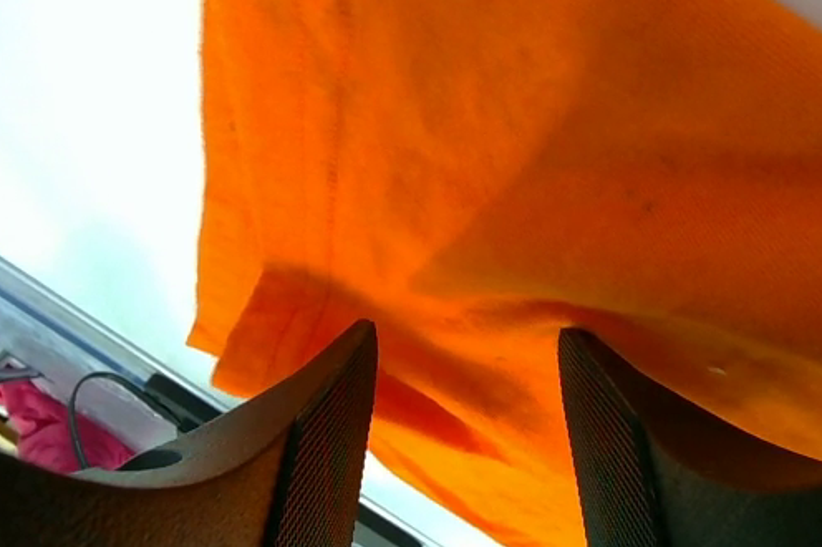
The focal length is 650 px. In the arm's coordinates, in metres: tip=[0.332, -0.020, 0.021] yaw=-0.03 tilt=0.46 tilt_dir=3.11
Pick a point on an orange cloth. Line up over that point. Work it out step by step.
Orange cloth: pixel (502, 118)
Spot straight below the gripper: (479, 314)
Gap right in the image ≈ 0.002 m
Gap up in the image ≈ 0.057 m
Image right, in the arm's axes = (cos(yaw), sin(yaw)) = (cos(-0.03), sin(-0.03)) = (1.000, -0.030)
Image up, in the arm's axes = (-sin(yaw), cos(yaw)) = (0.030, 1.000)
Move = gap right · image right + gap up · image up = 0.002 · (1.000, -0.030) + 0.057 · (0.030, 1.000) = (0.004, 0.057) m
Goal = tip + move = (0.332, -0.020) + (0.004, 0.057) = (0.336, 0.037) m
Length of the move = √(0.004² + 0.057²) = 0.057 m
Lined up to begin with (within 0.02 m)? 0.057 ≥ 0.02, so no
